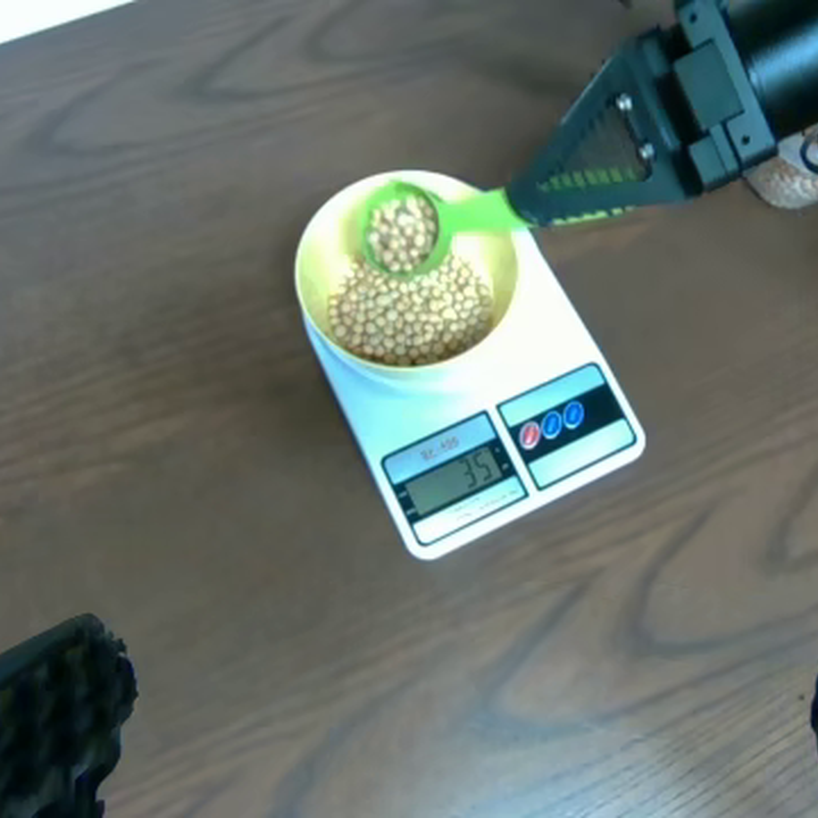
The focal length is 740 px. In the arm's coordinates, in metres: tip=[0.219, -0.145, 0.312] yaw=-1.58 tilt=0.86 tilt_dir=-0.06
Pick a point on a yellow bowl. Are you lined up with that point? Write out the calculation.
Yellow bowl: at (330, 241)
Where the gripper would land if it went straight down: (445, 707)
Offset right in the picture ~ -0.069 m
Offset up in the picture ~ 0.237 m
Picture right, in the arm's axes = (cos(yaw), sin(yaw)) = (cos(-1.58), sin(-1.58)) = (-0.009, -1.000)
Picture up, in the arm's axes = (-sin(yaw), cos(yaw)) = (1.000, -0.009)
Move = offset right * picture right + offset up * picture up = -0.069 * (-0.009, -1.000) + 0.237 * (1.000, -0.009) = (0.238, 0.067) m
Target = tip + move = (0.219, -0.145) + (0.238, 0.067) = (0.457, -0.078) m
Distance to move = sqrt(0.238**2 + 0.067**2) = 0.247 m
Lined up (within 0.02 m)? 0.247 >= 0.02, so no
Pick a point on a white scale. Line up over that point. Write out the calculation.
White scale: at (487, 444)
Where the gripper would land if it went straight down: (445, 707)
Offset right in the picture ~ 0.021 m
Offset up in the picture ~ 0.140 m
Picture right, in the arm's axes = (cos(yaw), sin(yaw)) = (cos(-1.58), sin(-1.58)) = (-0.009, -1.000)
Picture up, in the arm's axes = (-sin(yaw), cos(yaw)) = (1.000, -0.009)
Move = offset right * picture right + offset up * picture up = 0.021 * (-0.009, -1.000) + 0.140 * (1.000, -0.009) = (0.140, -0.022) m
Target = tip + move = (0.219, -0.145) + (0.140, -0.022) = (0.359, -0.167) m
Distance to move = sqrt(0.140**2 + (-0.022)**2) = 0.142 m
Lined up already (within 0.02 m)? 0.142 >= 0.02, so no
